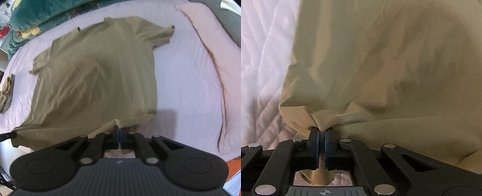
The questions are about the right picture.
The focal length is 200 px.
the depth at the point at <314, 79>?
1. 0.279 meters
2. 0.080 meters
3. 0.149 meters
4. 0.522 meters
1.
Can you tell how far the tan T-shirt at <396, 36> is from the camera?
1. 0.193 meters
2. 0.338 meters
2.
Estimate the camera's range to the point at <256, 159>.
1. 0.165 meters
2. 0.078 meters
2.
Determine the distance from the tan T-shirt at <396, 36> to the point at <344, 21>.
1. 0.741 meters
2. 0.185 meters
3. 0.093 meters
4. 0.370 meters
3.
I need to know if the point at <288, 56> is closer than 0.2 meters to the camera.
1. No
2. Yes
1.
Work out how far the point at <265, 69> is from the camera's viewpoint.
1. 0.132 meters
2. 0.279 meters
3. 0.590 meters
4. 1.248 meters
2.
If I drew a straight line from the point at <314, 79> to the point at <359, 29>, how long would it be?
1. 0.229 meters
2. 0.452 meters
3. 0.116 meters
3.
